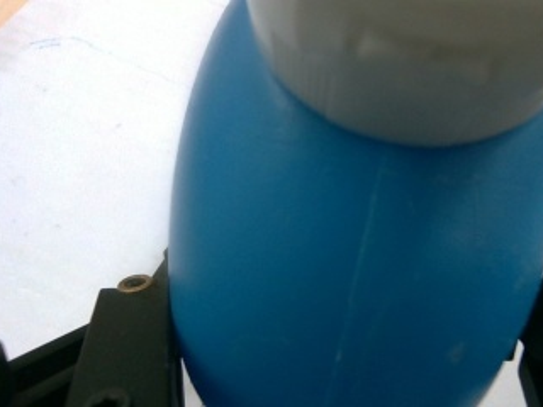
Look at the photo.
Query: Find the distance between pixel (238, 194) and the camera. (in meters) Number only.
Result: 0.06
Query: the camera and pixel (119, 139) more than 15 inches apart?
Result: Nope
